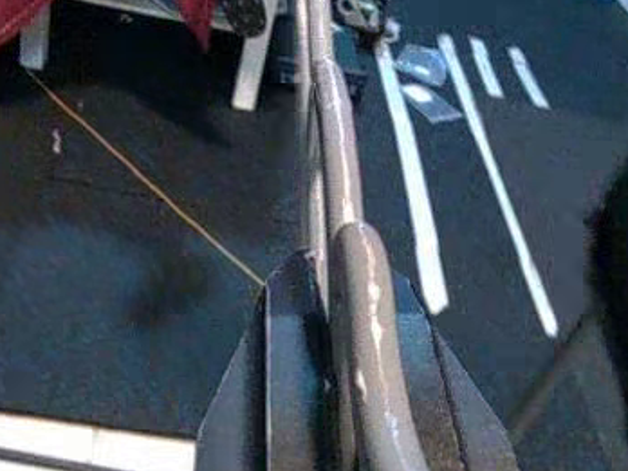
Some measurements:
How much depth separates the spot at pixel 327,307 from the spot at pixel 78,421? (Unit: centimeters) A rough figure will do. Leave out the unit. 86
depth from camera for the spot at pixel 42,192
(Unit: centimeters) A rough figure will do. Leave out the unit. 121
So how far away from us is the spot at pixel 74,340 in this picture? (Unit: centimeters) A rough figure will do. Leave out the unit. 102
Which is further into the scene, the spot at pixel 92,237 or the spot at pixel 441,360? spot at pixel 92,237
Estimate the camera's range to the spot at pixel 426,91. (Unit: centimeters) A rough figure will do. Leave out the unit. 181
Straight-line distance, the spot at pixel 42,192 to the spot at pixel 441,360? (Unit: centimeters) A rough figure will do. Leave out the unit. 122
